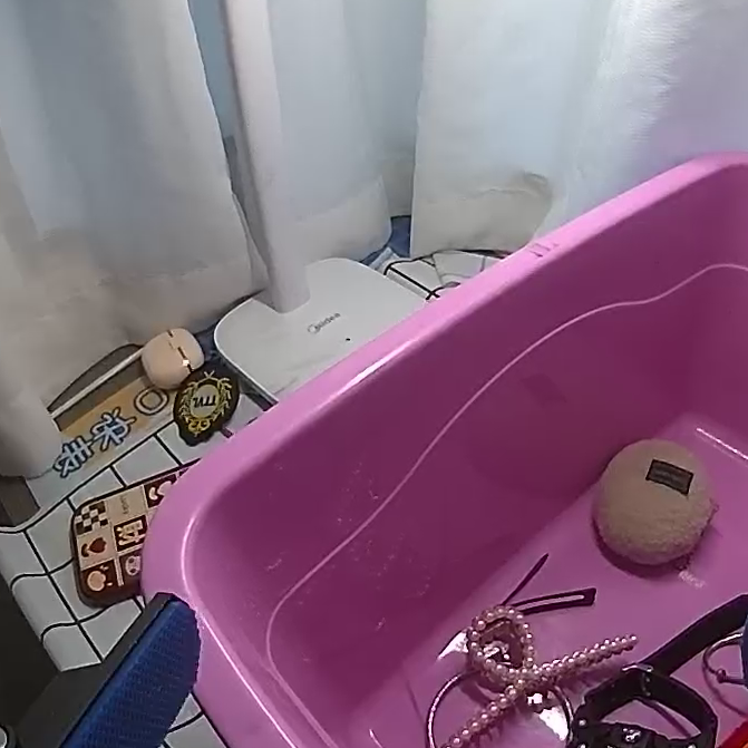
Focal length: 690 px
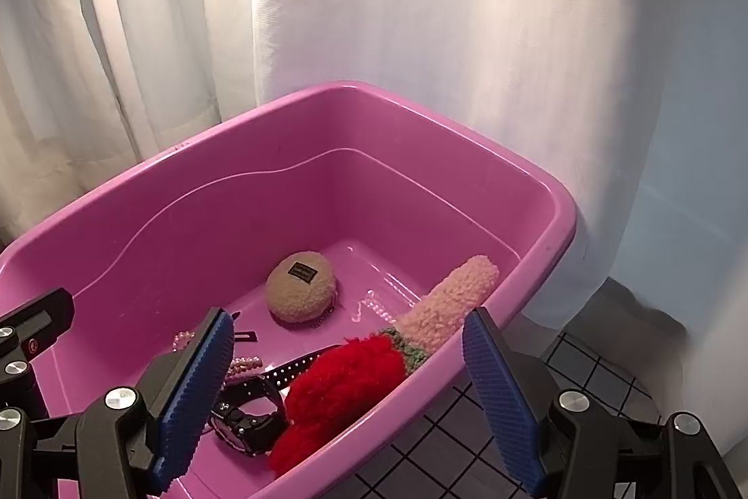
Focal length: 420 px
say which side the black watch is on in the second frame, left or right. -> Left.
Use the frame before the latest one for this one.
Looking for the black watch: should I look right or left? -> Right.
